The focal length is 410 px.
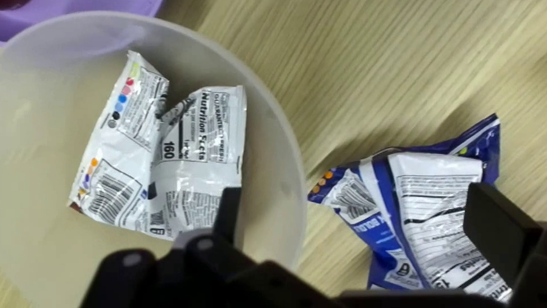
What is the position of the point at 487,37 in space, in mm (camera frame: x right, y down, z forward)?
(132, -72, 254)

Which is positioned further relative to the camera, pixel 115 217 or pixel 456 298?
pixel 115 217

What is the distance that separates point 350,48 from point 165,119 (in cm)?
12.7

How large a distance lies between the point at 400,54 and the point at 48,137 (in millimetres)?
241

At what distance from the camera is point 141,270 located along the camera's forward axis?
0.333ft

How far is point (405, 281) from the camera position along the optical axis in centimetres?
25.8

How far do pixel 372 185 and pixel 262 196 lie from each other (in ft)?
0.295

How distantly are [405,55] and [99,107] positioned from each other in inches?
8.70

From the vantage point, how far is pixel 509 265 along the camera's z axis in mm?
127

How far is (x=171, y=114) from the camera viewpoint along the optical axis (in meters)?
0.256

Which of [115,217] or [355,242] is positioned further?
[355,242]

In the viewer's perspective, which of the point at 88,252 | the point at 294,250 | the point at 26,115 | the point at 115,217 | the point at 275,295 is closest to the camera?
the point at 275,295

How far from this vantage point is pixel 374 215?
0.264m

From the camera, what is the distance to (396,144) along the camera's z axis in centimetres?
28.3

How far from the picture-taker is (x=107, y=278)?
0.324ft

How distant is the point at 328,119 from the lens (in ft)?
0.936

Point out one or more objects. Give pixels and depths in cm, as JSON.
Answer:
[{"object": "creased white printed packet", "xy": [199, 142], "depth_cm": 27.3}]

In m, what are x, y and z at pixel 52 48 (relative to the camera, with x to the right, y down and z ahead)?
(-0.123, -0.059, 0.232)
